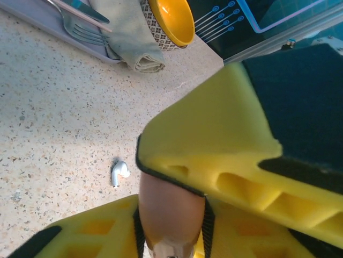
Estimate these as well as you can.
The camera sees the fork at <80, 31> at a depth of 26.7 centimetres.
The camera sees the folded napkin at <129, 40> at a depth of 31.0 centimetres.
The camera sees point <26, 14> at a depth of 21.9 centimetres.
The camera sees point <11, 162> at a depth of 17.8 centimetres.
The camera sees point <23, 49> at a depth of 21.3 centimetres.
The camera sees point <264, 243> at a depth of 5.6 centimetres.
